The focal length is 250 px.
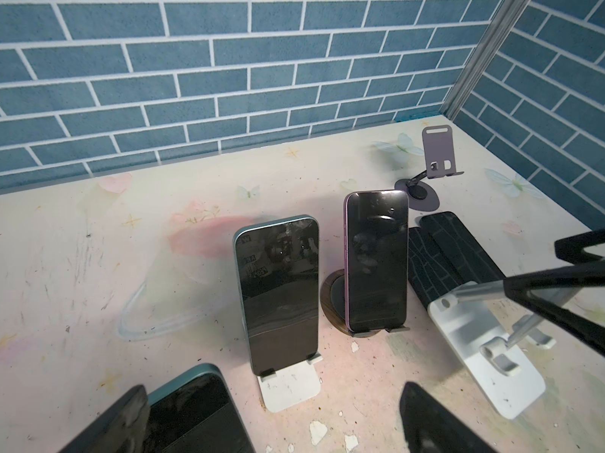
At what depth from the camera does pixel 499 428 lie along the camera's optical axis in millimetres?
297

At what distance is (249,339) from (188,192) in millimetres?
290

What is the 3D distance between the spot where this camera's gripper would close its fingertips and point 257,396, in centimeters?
21.1

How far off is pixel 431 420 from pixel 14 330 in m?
0.414

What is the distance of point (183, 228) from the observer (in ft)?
1.223

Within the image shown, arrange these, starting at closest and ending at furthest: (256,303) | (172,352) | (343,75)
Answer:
(256,303), (172,352), (343,75)

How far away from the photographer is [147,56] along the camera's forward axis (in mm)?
360

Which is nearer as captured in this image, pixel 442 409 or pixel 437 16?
pixel 442 409

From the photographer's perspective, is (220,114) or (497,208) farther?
(497,208)

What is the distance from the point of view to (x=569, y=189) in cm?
60.6

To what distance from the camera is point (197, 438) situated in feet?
0.420

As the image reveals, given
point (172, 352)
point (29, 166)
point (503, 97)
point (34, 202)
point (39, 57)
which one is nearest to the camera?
point (172, 352)

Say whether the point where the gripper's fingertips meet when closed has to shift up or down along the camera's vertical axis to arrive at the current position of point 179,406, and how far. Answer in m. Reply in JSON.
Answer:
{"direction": "down", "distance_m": 0.030}

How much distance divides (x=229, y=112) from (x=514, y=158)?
2.187 ft

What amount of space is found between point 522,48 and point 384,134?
31.0 cm

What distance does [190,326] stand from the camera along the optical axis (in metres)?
0.291

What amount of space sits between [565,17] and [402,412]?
77.0 cm

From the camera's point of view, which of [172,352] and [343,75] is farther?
[343,75]

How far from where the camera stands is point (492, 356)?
269 millimetres

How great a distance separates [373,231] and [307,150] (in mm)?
308

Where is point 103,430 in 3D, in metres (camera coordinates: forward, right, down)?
(0.061, -0.055, 0.053)

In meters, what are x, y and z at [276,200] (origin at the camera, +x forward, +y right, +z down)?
(0.443, -0.047, -0.041)

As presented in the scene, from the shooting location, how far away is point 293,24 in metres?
0.425

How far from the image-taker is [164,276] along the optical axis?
322mm

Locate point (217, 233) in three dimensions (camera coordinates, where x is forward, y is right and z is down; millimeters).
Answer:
(379, -133, 11)

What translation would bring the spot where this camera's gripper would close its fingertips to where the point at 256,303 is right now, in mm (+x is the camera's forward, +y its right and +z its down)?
(113, -28, 4)

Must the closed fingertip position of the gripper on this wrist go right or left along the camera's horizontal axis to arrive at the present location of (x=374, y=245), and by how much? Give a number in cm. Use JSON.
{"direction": "right", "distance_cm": 8.6}
